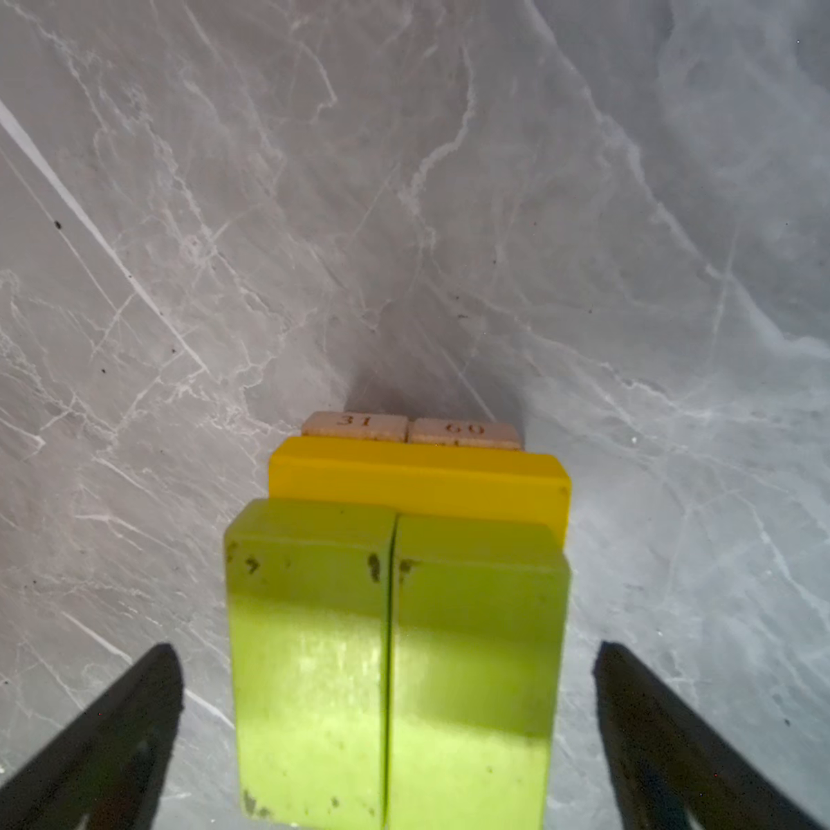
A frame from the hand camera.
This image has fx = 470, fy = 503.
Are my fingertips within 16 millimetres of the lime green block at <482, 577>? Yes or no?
No.
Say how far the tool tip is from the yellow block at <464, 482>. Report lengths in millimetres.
39
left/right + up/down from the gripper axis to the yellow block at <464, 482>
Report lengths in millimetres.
16 to the right / 33 up
